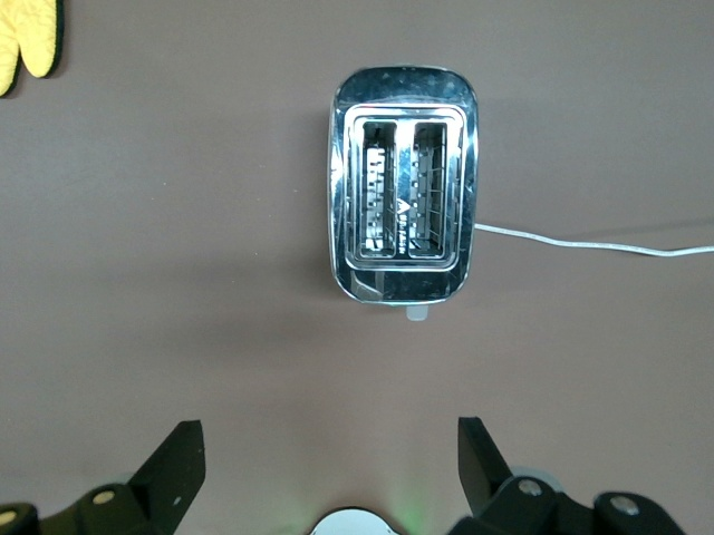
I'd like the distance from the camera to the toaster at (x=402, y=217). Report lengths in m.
about 0.450 m
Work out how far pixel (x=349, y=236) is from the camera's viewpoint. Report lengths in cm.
about 45.7 cm
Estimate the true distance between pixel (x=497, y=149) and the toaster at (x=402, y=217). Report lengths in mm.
about 248 mm
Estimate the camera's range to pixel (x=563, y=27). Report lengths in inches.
about 22.9 in
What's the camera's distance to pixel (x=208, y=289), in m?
about 0.648 m
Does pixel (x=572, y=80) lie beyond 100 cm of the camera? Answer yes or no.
no
